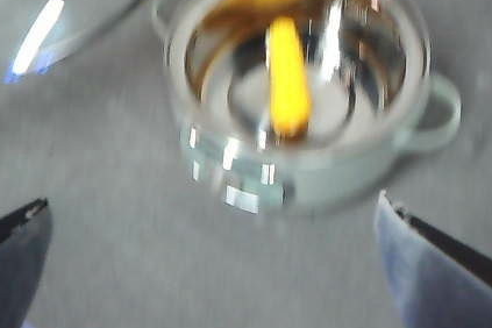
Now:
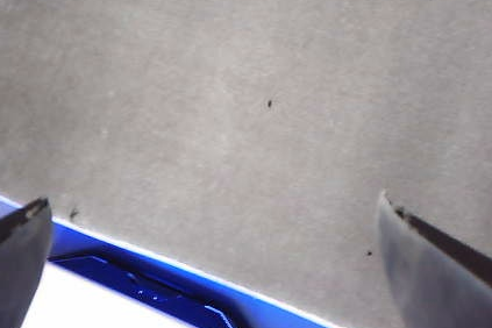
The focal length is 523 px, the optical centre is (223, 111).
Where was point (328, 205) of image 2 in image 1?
out of view
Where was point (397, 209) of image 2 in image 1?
on the gripper
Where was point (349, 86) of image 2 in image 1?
out of view
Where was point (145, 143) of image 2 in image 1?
out of view
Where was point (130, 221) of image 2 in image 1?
out of view
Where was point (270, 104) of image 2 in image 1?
out of view
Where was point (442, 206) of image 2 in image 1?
out of view
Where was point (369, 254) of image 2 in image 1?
out of view
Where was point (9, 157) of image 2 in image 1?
out of view
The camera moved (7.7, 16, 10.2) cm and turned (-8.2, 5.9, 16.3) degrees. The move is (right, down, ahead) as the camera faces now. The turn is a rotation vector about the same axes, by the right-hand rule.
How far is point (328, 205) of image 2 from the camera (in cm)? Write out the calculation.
Match in image 1: out of view, so can't triangulate
Depth by eye ≈ 35.9 cm
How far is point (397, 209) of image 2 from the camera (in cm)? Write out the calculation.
Match in image 1: it moves with the camera, so can't triangulate
Depth by eye ≈ 12.6 cm
